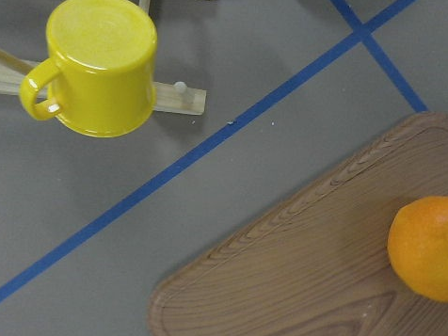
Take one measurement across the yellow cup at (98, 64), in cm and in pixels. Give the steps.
Actual size: about 6.7 cm
Opposite edges: (48, 48), (152, 81)
Size in the image = sqrt((152 - 48)^2 + (81 - 48)^2) = 109 px
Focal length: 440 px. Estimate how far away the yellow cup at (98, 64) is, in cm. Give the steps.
Depth = focal length * actual size / size in the image = 440 * 6.7 / 109 = 27.0 cm
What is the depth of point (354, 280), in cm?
34.7
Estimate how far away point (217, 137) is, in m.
0.369
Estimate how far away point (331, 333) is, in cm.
34.6
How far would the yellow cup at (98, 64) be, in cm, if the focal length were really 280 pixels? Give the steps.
Depth = focal length * actual size / size in the image = 280 * 6.7 / 109 = 17.2 cm
